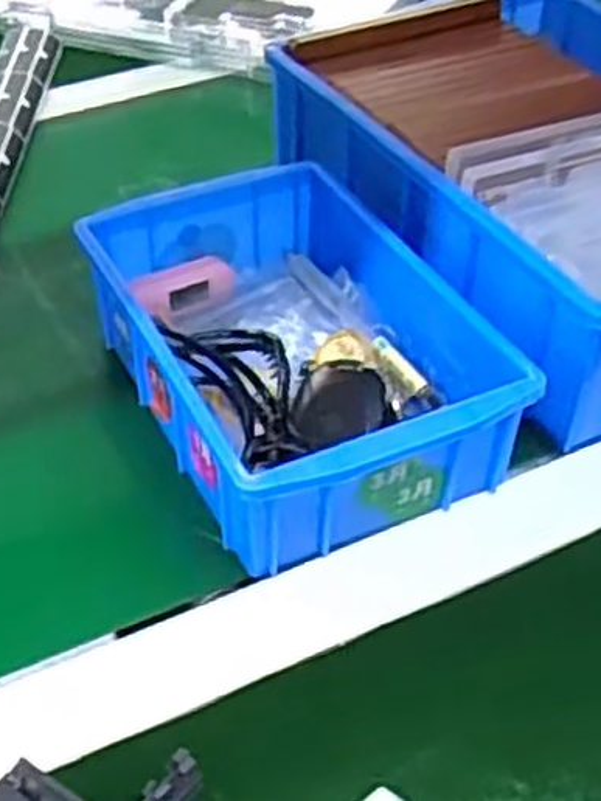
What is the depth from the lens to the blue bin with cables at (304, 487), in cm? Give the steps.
Edge pixels: (245, 171), (384, 529)
Actual span parallel to the image plane ≈ 17.4 cm
Span in pixels = √((384 − 245)² + (529 − 171)²) = 384 px
Focal length ≈ 1070 px
Distance from the camera = focal length × actual span / span in pixels = 1070 × 17.4 / 384 = 48.5 cm
